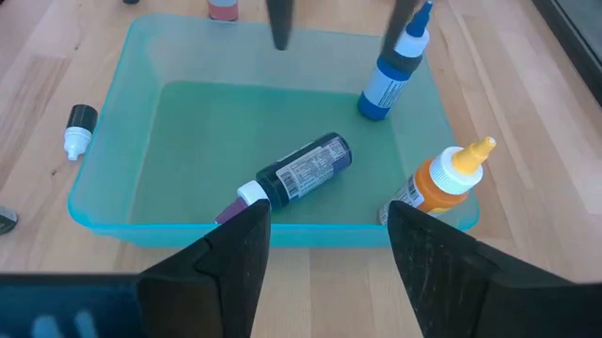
> To bring the blue bottle @ (388, 75) and the gripper together by moving only the gripper, which way should it go in the camera view: right or left?
Right.
> If grasping right here misses the orange bottle @ (435, 185), was the gripper too far to the right or left in the camera view?
Left.
> Which direction in the camera image, right or left, would you advise sending the gripper so it ends up nearer the blue bottle @ (388, 75)?
Right.
